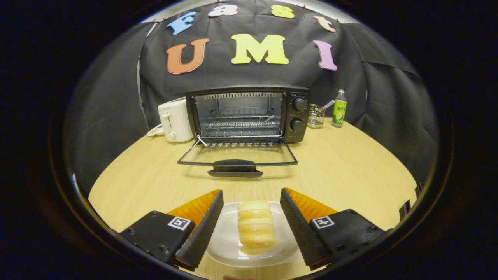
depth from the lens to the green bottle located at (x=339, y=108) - 18.4 inches
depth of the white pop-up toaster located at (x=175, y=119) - 13.8 inches
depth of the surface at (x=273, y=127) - 16.4 inches
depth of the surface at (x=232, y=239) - 5.1 inches
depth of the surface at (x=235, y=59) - 23.1 inches
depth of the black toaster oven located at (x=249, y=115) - 20.7 inches
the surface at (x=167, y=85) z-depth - 23.7 inches
